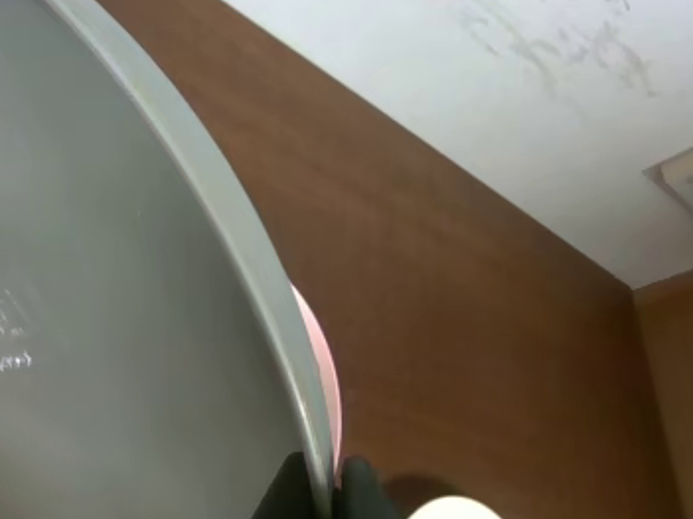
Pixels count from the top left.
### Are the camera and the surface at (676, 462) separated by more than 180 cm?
no

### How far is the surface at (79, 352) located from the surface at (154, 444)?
2.0 cm

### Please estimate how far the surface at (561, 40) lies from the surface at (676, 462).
51.9 cm

